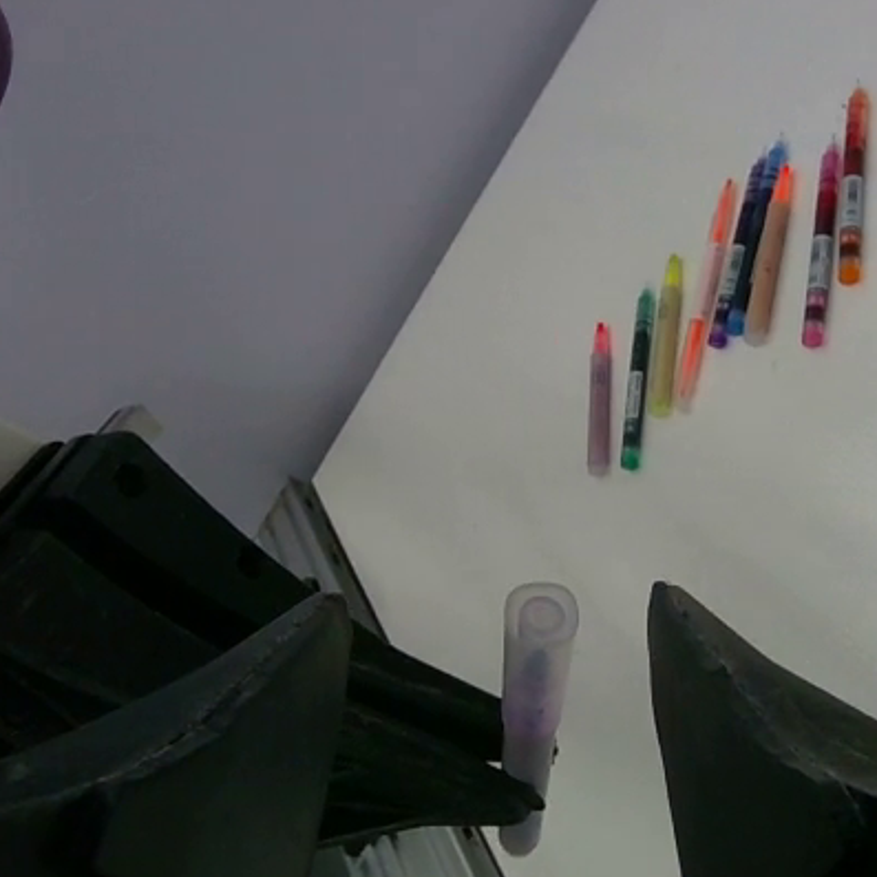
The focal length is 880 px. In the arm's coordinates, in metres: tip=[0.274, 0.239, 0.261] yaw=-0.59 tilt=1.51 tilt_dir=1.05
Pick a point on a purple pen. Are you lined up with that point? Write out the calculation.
Purple pen: at (599, 396)
Where the gripper would land, going straight down: (534, 620)
Gap right in the image ≈ -0.155 m (measured in the arm's xy plane; from this camera angle, the point appears right of the landing spot)
Gap up in the image ≈ 0.276 m
Image right, in the arm's axes = (cos(yaw), sin(yaw)) = (cos(-0.59), sin(-0.59)) = (0.831, -0.556)
Image up, in the arm's axes = (-sin(yaw), cos(yaw)) = (0.556, 0.831)
Move = gap right · image right + gap up · image up = -0.155 · (0.831, -0.556) + 0.276 · (0.556, 0.831) = (0.025, 0.316) m
New position = tip + move = (0.274, 0.239) + (0.025, 0.316) = (0.299, 0.555) m
Distance to move = √(0.025² + 0.316²) = 0.317 m
Lined up (within 0.02 m)? 0.317 ≥ 0.02, so no
